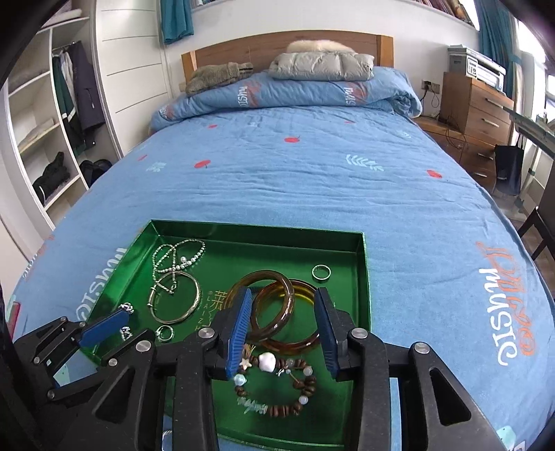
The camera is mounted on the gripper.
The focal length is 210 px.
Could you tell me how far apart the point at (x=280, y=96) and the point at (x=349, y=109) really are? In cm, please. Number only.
34.6
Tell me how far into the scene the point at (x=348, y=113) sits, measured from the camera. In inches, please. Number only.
31.9
